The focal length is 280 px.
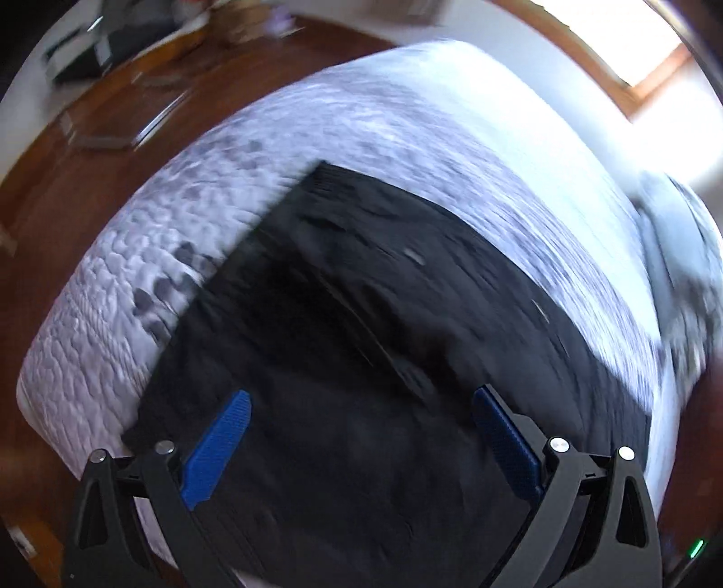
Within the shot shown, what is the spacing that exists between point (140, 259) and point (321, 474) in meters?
0.262

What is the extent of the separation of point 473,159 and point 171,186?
19.17 inches

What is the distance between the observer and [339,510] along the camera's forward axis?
0.181m

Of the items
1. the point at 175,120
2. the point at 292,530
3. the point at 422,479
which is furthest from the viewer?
the point at 175,120

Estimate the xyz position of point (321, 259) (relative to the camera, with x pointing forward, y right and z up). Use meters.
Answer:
(0.259, -0.037, 0.044)

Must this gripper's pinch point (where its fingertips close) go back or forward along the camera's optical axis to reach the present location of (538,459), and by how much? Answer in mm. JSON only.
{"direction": "back", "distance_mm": 65}

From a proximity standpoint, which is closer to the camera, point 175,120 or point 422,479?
point 422,479

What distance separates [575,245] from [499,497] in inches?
22.81

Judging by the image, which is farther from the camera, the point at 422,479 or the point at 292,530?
the point at 422,479

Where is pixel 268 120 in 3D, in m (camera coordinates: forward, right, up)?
(0.310, -0.130, 0.262)

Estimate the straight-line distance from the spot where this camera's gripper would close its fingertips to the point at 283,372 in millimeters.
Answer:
106

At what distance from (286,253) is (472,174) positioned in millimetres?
354

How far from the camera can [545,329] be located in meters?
0.355

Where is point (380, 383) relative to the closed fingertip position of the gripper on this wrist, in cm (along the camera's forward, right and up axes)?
(10.8, 1.8, -3.4)

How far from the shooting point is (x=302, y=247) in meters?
0.257

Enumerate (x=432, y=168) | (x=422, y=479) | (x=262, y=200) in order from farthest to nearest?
(x=432, y=168) → (x=262, y=200) → (x=422, y=479)

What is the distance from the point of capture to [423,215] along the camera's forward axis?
12.76 inches

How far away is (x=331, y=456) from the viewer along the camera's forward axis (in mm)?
191

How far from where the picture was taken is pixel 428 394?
0.252 metres

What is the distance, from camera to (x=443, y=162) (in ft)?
1.269

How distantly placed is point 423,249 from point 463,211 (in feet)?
0.384

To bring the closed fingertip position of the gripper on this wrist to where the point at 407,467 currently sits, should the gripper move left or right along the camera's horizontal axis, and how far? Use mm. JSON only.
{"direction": "right", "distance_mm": 41}

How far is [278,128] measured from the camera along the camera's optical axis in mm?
306

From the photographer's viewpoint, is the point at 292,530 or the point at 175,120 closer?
the point at 292,530

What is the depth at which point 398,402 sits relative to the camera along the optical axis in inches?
9.34

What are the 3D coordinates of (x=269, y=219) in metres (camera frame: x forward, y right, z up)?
(0.262, -0.093, 0.088)

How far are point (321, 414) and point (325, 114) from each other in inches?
15.54
